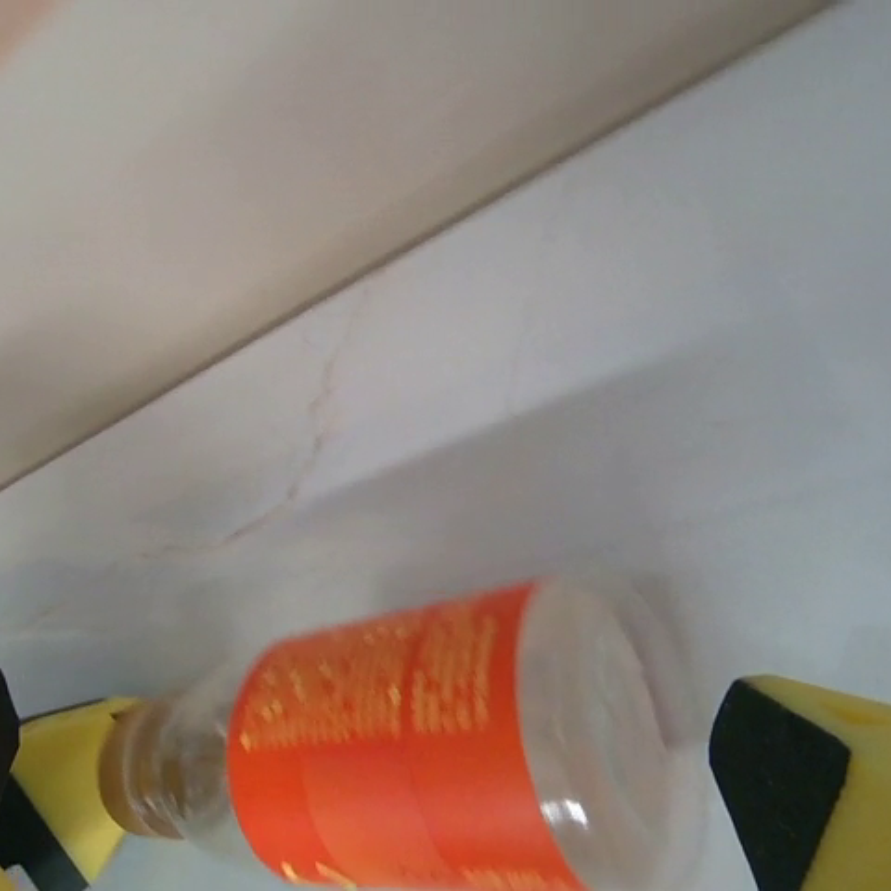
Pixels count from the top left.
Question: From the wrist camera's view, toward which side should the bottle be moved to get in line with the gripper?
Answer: Left.

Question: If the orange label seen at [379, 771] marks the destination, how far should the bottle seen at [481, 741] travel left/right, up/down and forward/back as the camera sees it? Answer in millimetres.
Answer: 17 mm to the left, then 10 mm down, then 11 mm forward.

